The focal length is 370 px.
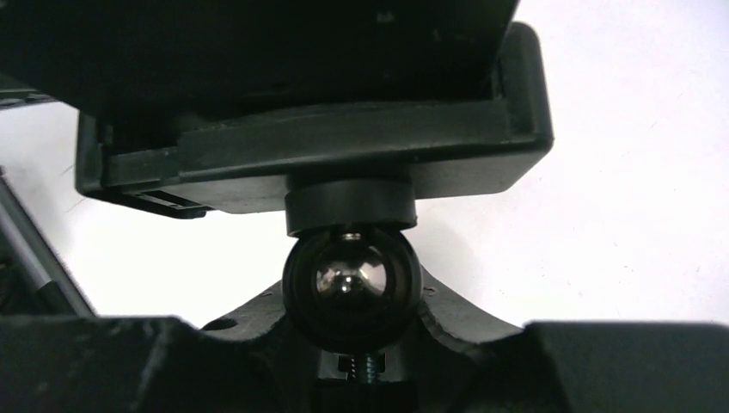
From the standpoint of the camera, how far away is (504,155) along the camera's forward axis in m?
0.063

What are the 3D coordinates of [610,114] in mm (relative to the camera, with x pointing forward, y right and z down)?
(352, 235, -91)

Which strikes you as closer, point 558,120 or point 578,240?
point 578,240

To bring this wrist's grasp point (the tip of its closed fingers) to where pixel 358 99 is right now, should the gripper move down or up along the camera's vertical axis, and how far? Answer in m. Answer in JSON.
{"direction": "up", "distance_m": 0.038}

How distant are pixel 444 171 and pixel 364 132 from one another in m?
0.019

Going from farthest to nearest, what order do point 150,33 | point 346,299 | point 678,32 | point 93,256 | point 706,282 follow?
point 678,32
point 93,256
point 706,282
point 346,299
point 150,33

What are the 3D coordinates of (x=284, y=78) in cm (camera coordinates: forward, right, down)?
(6.3, -1.4, -2.2)

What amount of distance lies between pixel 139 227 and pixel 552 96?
0.420m

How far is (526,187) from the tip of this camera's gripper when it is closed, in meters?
0.242

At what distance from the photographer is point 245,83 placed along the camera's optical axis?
0.064m

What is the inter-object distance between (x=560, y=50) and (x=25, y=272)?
56.7cm

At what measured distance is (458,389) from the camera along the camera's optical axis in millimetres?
68

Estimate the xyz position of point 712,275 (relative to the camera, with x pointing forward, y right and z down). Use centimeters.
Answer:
(30.3, 28.6, 5.4)

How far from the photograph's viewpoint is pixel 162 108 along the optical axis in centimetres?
6.9

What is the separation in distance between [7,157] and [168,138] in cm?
45.8

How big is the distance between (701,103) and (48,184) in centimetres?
64.7

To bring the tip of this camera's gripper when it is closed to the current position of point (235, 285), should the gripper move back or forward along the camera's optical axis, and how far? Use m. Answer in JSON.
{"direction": "forward", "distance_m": 0.180}

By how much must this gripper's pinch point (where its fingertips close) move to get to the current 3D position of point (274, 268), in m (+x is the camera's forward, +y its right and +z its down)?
(0.182, -0.080, 0.034)

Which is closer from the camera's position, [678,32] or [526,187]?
[526,187]

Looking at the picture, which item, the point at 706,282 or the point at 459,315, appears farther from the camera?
the point at 706,282

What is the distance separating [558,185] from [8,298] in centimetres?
50.4

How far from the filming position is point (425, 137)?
6.2 cm

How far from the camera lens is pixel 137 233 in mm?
351

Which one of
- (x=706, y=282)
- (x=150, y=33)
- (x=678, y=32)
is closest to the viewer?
(x=150, y=33)

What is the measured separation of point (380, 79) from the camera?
0.064 metres

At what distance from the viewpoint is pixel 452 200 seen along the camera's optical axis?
13.32 inches

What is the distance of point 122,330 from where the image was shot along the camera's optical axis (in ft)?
0.114
